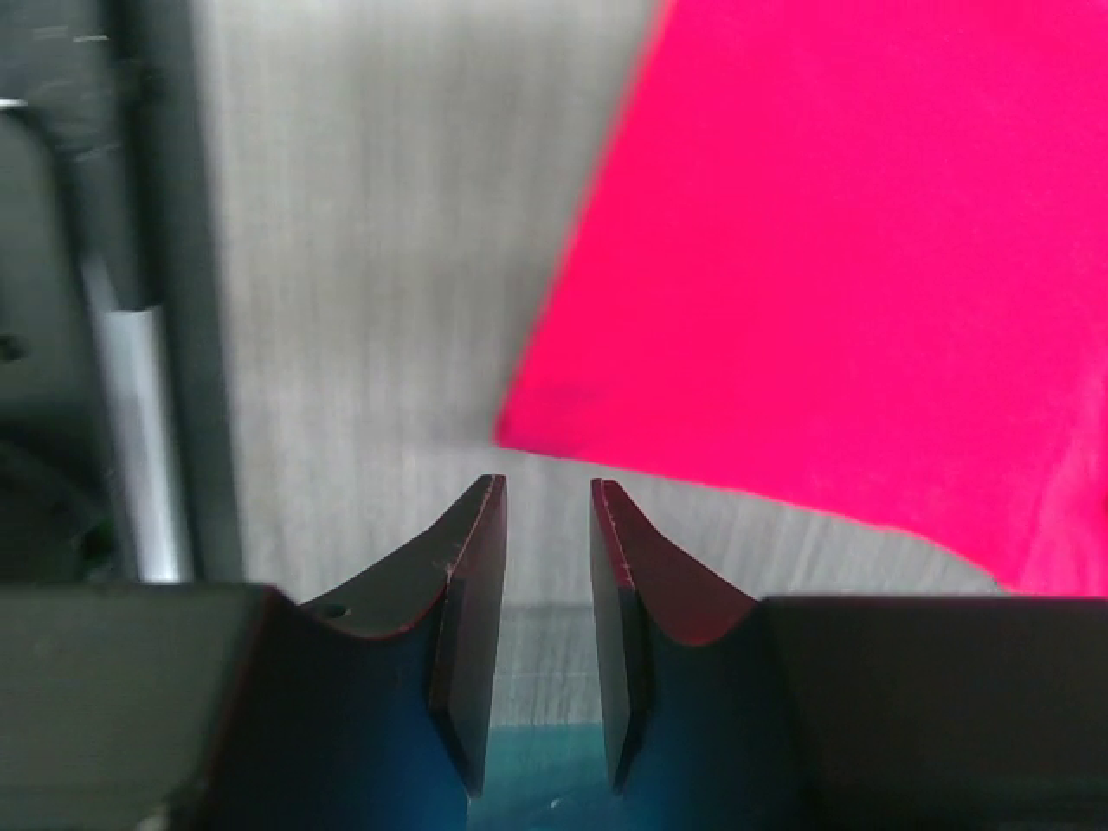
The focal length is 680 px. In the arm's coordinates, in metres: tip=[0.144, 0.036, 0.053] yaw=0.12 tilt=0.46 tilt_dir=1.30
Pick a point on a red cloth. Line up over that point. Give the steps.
Red cloth: at (828, 302)
Going straight down, the gripper lands at: (517, 413)
Error right in the image ~ 0.087 m
Error up in the image ~ 0.028 m
Image right, in the arm's axes = (cos(yaw), sin(yaw)) = (cos(0.12), sin(0.12)) = (0.993, 0.120)
Image up, in the arm's axes = (-sin(yaw), cos(yaw)) = (-0.120, 0.993)
Move = error right * image right + error up * image up = 0.087 * (0.993, 0.120) + 0.028 * (-0.120, 0.993) = (0.083, 0.038) m
New position = tip + move = (0.144, 0.036) + (0.083, 0.038) = (0.227, 0.074) m
Distance to move = sqrt(0.083**2 + 0.038**2) = 0.091 m
Already lined up (within 0.02 m)? 0.091 >= 0.02, so no
